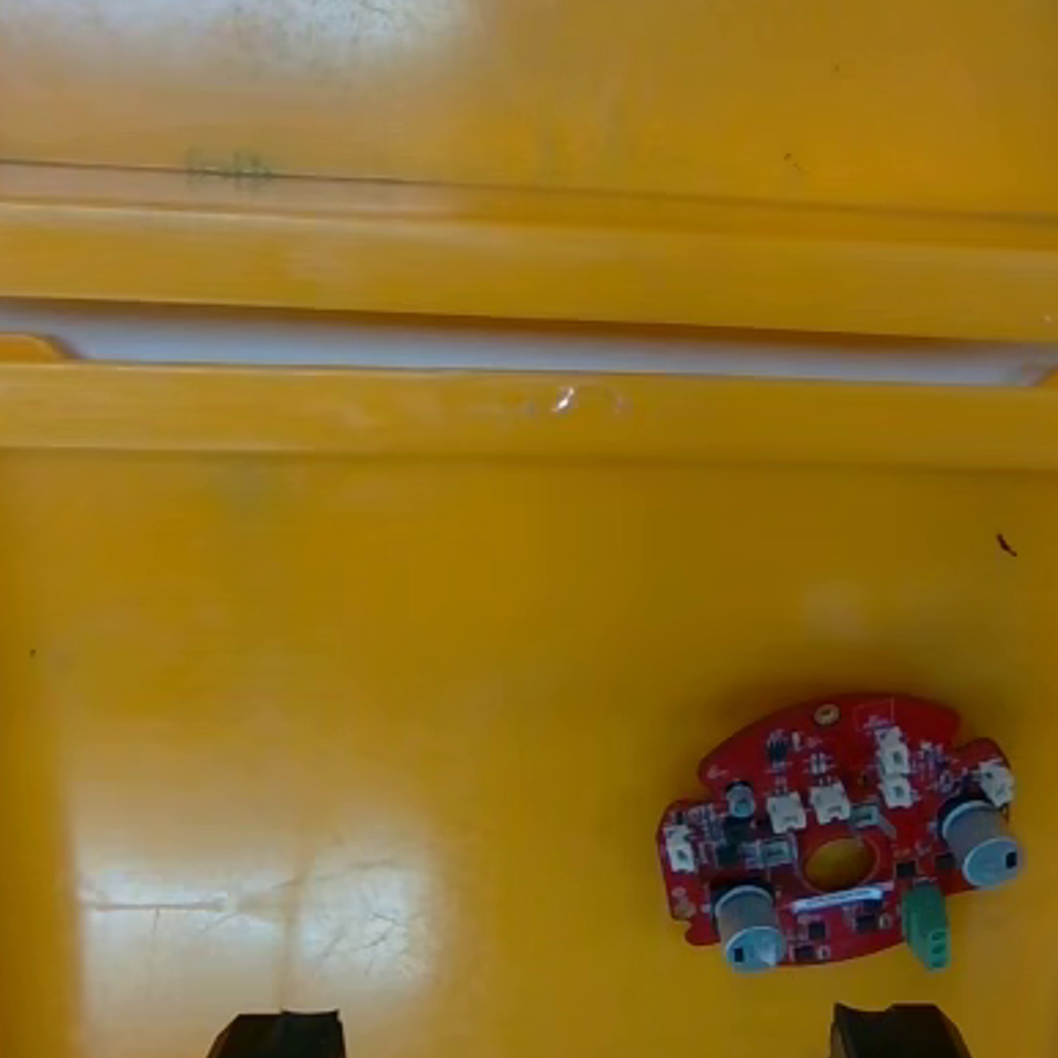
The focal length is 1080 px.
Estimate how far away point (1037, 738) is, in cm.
28.1
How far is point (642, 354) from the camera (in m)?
0.200
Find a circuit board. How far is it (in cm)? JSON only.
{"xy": [834, 815], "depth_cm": 26.4}
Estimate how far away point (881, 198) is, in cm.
23.7
